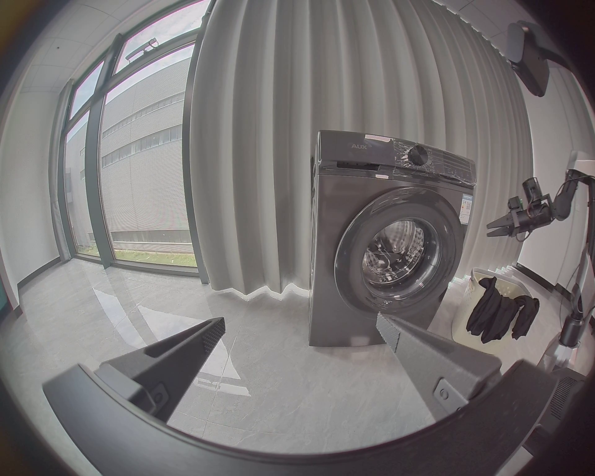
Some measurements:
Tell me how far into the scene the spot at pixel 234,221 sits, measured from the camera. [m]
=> Around 0.830 m.
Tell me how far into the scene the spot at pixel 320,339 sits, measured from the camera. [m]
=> Around 0.621 m.
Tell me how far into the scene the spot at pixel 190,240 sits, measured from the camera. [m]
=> Around 1.183 m.
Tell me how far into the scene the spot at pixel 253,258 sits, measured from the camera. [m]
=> Around 0.950 m.
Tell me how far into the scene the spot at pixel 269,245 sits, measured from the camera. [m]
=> Around 0.917 m.
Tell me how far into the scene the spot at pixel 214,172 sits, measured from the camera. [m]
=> Around 0.786 m.
